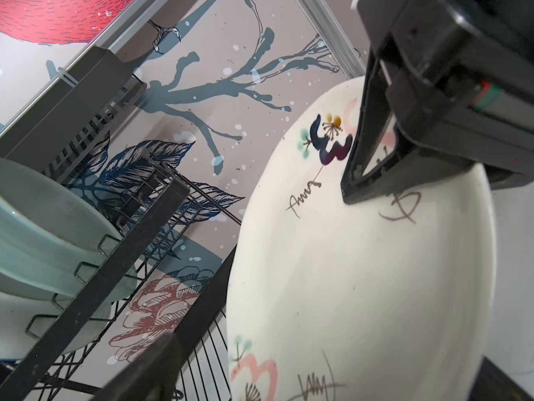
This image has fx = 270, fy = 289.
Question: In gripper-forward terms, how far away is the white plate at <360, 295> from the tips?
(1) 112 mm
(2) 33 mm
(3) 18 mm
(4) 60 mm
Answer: 2

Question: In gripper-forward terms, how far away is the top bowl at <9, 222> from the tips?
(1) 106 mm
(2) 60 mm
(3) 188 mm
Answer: 1

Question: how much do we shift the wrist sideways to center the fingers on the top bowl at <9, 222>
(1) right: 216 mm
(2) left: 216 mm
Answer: 2

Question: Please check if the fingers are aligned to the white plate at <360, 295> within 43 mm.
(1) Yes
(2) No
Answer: 1

